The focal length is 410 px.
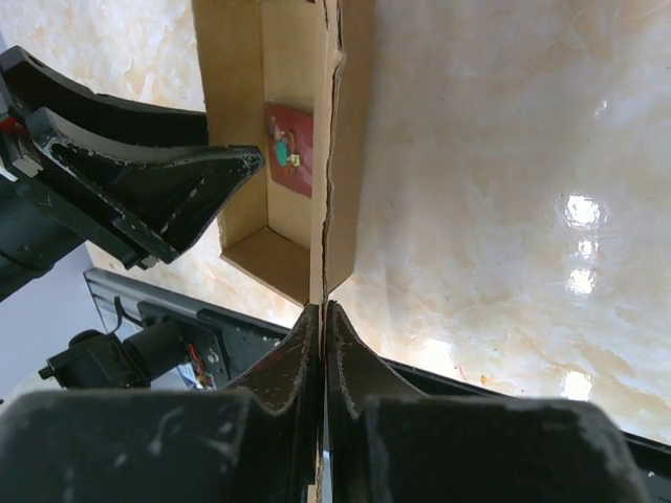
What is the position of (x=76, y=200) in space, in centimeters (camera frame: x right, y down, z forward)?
(-12.3, -2.6, 19.2)

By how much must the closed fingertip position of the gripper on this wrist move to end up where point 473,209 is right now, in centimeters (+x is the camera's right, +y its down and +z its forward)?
(8.1, -4.6, 8.0)

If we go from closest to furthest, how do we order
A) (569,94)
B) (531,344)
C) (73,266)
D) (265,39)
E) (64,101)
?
(569,94) < (64,101) < (531,344) < (265,39) < (73,266)

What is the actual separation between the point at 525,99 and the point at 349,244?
138 millimetres

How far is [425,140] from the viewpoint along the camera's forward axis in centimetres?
23.2

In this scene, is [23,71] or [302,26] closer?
[23,71]

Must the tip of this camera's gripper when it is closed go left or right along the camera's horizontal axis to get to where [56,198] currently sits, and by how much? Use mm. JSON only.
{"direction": "left", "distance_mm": 121}

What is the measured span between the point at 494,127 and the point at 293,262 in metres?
0.163

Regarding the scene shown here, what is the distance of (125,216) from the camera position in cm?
20.5

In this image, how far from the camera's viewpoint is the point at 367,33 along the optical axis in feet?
0.724

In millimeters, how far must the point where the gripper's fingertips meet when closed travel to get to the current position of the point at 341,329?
36

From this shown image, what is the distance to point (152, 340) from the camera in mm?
500

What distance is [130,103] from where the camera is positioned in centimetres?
23.9

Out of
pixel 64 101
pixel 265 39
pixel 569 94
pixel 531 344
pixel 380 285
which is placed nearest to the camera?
pixel 569 94

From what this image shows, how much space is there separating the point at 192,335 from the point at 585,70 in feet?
1.548

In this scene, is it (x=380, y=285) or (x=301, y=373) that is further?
(x=380, y=285)

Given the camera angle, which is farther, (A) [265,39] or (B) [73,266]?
(B) [73,266]

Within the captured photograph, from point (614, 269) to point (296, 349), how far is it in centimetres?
17.4

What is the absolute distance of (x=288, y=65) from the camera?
25.9 cm

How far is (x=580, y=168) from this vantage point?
0.620 ft

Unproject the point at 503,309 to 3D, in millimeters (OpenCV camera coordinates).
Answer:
(99, 32, 241)

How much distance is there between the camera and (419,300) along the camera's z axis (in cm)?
27.8

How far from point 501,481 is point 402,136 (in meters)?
0.229

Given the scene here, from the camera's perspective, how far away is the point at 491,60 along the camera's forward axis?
0.196 m

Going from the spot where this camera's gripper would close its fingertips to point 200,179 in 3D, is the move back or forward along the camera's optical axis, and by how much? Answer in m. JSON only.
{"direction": "forward", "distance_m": 0.078}

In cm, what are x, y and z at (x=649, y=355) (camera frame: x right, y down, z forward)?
(15.5, 5.0, 20.0)

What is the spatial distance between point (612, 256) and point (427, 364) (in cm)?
14.4
